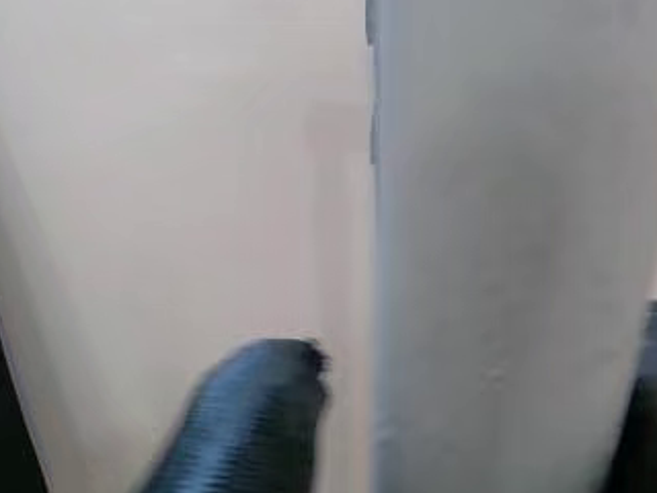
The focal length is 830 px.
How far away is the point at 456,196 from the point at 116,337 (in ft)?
1.906

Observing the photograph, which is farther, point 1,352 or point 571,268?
point 1,352

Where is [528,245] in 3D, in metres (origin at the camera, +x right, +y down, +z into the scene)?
(0.015, 0.000, 0.060)

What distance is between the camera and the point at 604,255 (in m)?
0.061

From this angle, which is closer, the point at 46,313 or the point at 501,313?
the point at 501,313

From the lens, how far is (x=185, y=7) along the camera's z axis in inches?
19.75

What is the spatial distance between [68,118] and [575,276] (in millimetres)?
515

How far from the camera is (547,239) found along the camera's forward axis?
6.0 cm

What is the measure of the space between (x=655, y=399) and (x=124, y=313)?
1.835 feet

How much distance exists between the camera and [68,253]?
58.1 cm

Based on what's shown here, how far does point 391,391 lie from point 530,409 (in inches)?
0.51

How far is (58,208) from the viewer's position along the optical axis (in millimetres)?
565

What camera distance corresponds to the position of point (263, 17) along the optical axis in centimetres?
50.3

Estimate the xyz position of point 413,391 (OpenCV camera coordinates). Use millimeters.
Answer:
(7, 12, 70)

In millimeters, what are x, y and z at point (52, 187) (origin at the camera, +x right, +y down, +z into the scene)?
(-182, -38, 557)

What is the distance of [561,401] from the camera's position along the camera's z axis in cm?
6.6

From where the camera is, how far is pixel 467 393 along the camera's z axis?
0.067 m

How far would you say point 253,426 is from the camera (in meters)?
0.078
